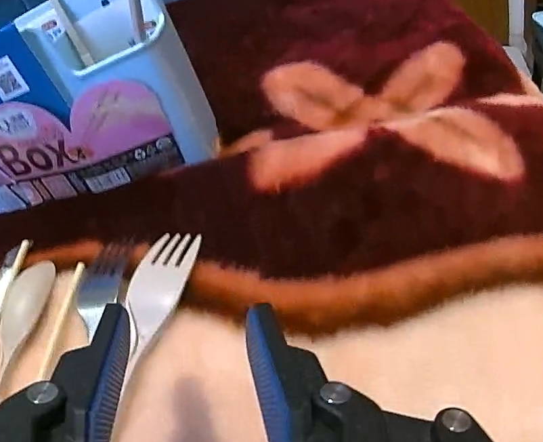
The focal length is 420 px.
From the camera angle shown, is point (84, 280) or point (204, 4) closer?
point (84, 280)

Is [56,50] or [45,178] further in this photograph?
[45,178]

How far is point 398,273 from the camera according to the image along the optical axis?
0.157m

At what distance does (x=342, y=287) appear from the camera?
0.523 feet

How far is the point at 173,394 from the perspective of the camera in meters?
0.145

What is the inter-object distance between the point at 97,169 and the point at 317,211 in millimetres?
130

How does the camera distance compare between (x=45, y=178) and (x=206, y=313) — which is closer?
(x=206, y=313)

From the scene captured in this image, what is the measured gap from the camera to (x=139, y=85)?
197 mm

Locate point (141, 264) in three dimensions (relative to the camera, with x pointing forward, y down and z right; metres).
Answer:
(0.183, 0.020, -0.059)

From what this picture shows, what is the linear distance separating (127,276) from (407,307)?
126 mm

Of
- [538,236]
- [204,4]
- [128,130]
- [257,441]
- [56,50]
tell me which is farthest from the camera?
[204,4]

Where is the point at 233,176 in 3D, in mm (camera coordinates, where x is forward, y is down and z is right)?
(215, -23, -20)

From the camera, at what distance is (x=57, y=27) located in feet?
0.715

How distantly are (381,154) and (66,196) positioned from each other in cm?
19.0

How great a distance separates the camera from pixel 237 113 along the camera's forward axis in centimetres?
27.5

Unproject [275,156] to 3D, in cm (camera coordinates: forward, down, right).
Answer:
(21.7, -3.3, 0.2)

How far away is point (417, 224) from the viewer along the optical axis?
0.169 metres

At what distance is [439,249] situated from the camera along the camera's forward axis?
0.158 meters

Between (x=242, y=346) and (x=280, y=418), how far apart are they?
7.6 cm

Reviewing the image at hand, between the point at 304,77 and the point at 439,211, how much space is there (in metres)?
0.142

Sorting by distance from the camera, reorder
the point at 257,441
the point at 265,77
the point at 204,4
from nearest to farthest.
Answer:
the point at 257,441, the point at 265,77, the point at 204,4

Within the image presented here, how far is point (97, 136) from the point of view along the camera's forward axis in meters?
0.209

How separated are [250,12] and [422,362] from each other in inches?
13.72
